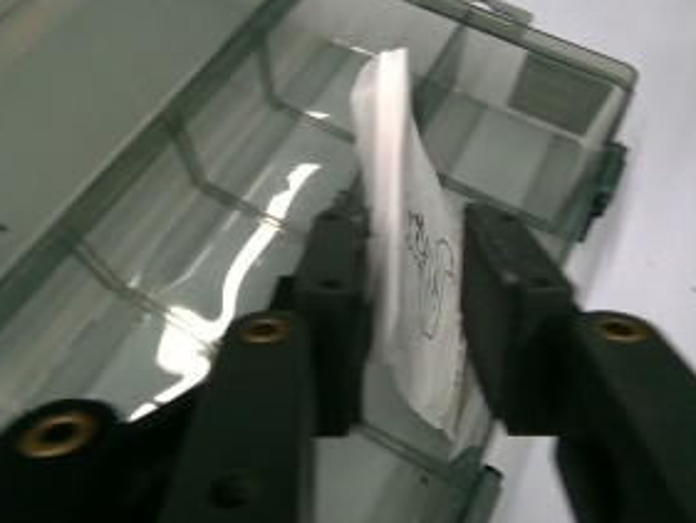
If you measured from the camera, would the spot at 305,400 or the packet at 400,140 be closer?
The spot at 305,400 is in front.
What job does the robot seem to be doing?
Placing or picking up a packet at a divided box
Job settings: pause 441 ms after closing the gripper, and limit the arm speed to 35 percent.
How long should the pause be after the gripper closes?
441 ms
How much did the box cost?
The photo doesn't show what the box cost, so I can't tell.
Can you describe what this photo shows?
A black two-fingered gripper is holding a thin white packet with dark line markings on it. Below it is an open, clear plastic box divided into compartments, resting on a white surface. Light reflects brightly off part of the box.
camera to the spot at 536,87 distance pls
About 20.8 centimetres from the camera.
What's the range from the camera to the spot at 204,464?
Depth: 5.3 centimetres.
How far off is the packet at 400,140 from the spot at 536,87?
The distance is about 12.5 centimetres.
